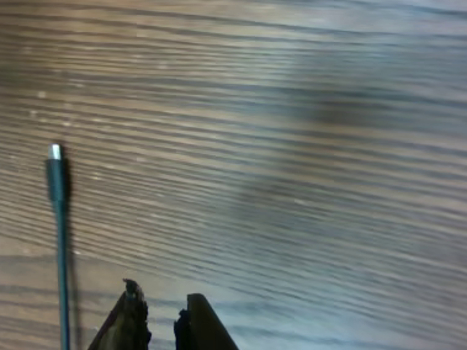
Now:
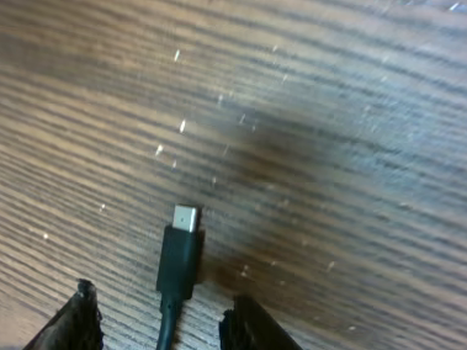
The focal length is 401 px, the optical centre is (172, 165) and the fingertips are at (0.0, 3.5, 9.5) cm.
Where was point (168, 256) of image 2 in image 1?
[48, 177]
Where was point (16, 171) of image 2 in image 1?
out of view
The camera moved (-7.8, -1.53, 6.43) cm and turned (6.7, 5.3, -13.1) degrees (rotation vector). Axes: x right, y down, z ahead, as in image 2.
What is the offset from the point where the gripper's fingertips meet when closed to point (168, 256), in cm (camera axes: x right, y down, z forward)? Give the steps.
In image 1: (48, 177)
Lens distortion: small
Corrected for the turn = (48, 177) rotated by (-6.7, -5.3, 13.1) degrees = (0, 191)
Shift in x = 0 − 168 = -168 px
Pixels from centre = 0 − 172 = -172 px
Depth = (focal length × move right − pixels from centre × move ahead) / shift = (401 × (-7.8) − (-172) × 6.43) / (-168) = (-3127.8 − (-1105.96)) / (-168) = -2021.84 / (-168) = 12.0 cm
Right of the camera = (x − centre x) × depth / focal length = (168 − 172) × 12.0 / 401 = -0.1 cm
Down from the camera = (y − centre y) × depth / focal length = (256 − 165) × 12.0 / 401 = 2.7 cm
Offset = (right, down, depth) − fingertips = (-0.1, 2.7, 12.0) − (0.0, 3.5, 9.5) = (-0.1, -0.8, 2.5) cm
Between the fingers? no
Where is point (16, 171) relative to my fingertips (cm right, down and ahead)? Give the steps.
In image 1: out of view, so can't triangulate
Estimated depth ≈ 14.5 cm
Right of the camera = (x − centre x) × depth / focal length = (16 − 172) × 14.5 / 401 = -5.6 cm
Down from the camera = (y − centre y) × depth / focal length = (171 − 165) × 14.5 / 401 = 0.2 cm
Offset = (right, down, depth) − fingertips = (-5.6, 0.2, 14.5) − (0.0, 3.5, 9.5) = (-5.6, -3.3, 5.0) cm
Between the fingers? no
